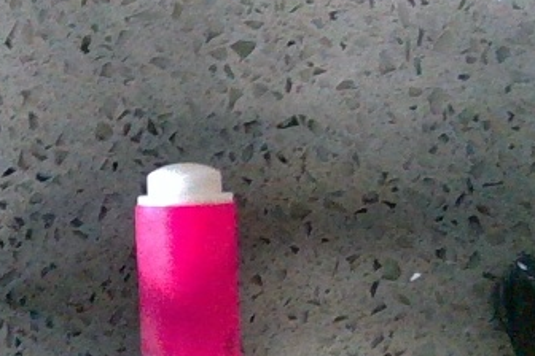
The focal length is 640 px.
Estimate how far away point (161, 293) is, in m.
0.090
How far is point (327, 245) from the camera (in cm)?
10.4
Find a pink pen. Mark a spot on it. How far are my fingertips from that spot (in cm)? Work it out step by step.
Where the fingertips would meet: pixel (232, 276), depth ≈ 10.0 cm
Pink pen: pixel (187, 231), depth ≈ 8.9 cm
Forward = object depth − fingertip depth = 8.9 − 10.0 = -1.1 cm
Right of the fingertips ≈ -0.7 cm
Down from the fingertips ≈ -0.9 cm
Total distance = √(forward² + right² + down²) = √((-1.1)² + (-0.7)² + (-0.9)²) = 1.6 cm
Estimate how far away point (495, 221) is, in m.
0.103
